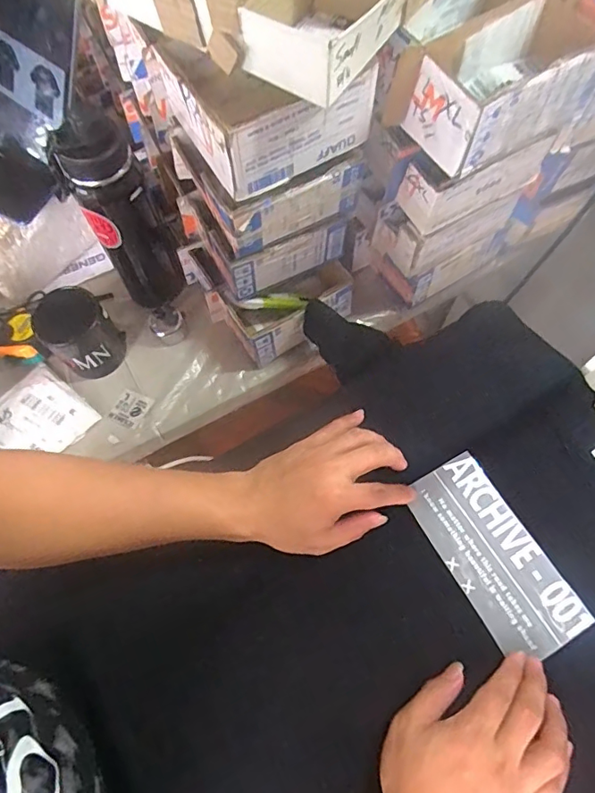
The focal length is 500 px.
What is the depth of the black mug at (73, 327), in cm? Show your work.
Edge pixels: (46, 293), (112, 373)
Physical size ≈ 13.5 cm
Size in the image = √((112 − 46)² + (373 − 293)²) = 104 px
Depth = focal length × physical size / size in the image = 500 × 13.5 / 104 = 64.9 cm
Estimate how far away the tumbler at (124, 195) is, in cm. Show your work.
Edge pixels: (72, 111), (164, 303)
Physical size ≈ 26.5 cm
Size in the image = √((164 − 72)² + (303 − 111)²) = 213 px
Depth = focal length × physical size / size in the image = 500 × 26.5 / 213 = 62.2 cm
